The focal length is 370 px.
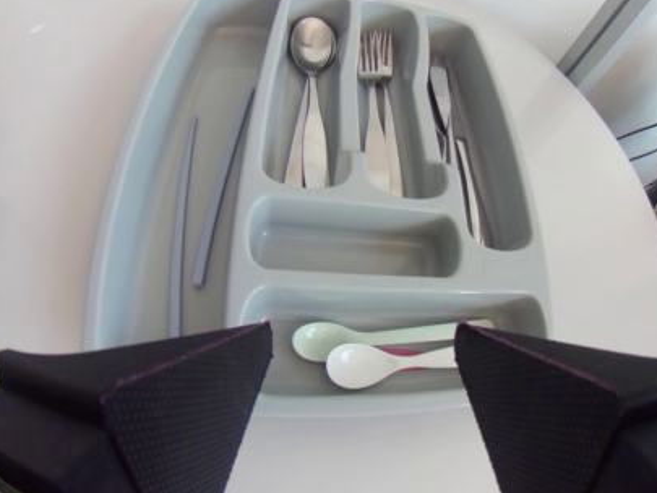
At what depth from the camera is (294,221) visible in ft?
0.734

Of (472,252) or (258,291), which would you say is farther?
(472,252)

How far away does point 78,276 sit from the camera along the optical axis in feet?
0.692

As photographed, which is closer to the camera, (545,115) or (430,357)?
(430,357)

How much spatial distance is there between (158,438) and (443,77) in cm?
37.6

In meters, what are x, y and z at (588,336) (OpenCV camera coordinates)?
(0.220, 0.080, 0.253)

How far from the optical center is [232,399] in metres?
0.086

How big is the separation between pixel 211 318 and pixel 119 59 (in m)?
0.283

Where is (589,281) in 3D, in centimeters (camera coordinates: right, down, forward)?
(23.8, 3.4, 27.7)

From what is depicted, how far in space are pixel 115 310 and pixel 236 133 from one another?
160mm

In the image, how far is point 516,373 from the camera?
7.1 cm

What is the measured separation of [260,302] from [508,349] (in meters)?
0.143

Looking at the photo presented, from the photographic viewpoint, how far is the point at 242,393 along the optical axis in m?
0.092

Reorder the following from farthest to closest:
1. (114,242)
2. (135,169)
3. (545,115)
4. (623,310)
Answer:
(545,115), (623,310), (135,169), (114,242)

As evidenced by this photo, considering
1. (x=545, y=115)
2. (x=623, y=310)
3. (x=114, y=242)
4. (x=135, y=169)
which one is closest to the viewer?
(x=114, y=242)

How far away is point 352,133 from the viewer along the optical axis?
0.260 m

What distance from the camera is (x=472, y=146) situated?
301mm

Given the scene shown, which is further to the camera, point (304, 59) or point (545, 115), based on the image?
point (545, 115)

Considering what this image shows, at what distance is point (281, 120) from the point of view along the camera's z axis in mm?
282

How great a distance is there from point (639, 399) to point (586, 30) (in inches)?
23.41

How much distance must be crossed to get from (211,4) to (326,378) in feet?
1.103

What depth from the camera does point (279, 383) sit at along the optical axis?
0.666ft

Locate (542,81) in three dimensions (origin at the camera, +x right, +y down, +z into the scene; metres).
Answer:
(0.284, -0.223, 0.400)
